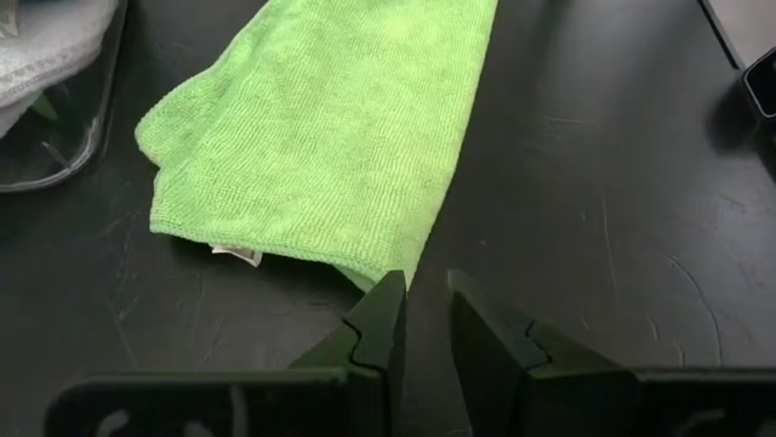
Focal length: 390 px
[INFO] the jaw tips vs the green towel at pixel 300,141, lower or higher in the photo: lower
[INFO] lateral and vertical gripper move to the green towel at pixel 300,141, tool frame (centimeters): left 5.3, up 2.9
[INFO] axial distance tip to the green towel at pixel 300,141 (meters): 0.087
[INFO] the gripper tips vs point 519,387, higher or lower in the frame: higher
